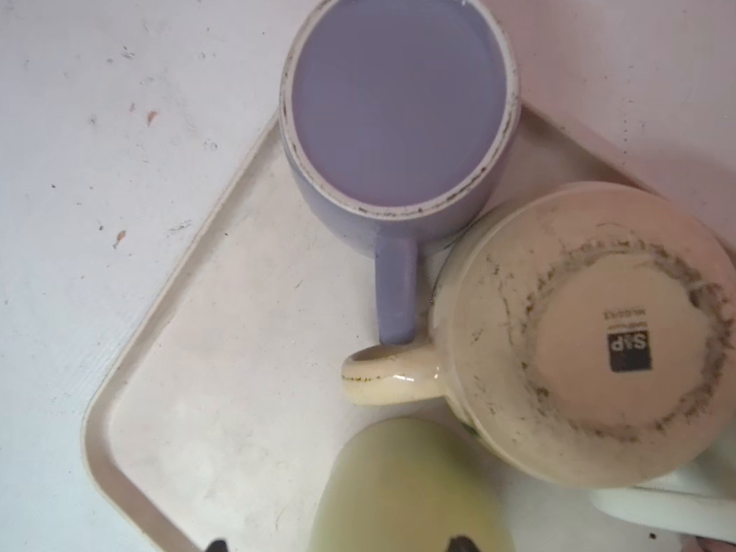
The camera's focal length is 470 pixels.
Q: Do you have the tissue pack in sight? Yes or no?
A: no
Q: Can you tell how far the purple mug is from the camera in cm? Don't guess: give NOT_FOUND if it isn't shown.
A: approx. 14.9 cm
Q: Depth of the cream mug at (595, 330) from the viewer in cm? Don't guess: give NOT_FOUND if it isn't shown.
A: approx. 13.8 cm
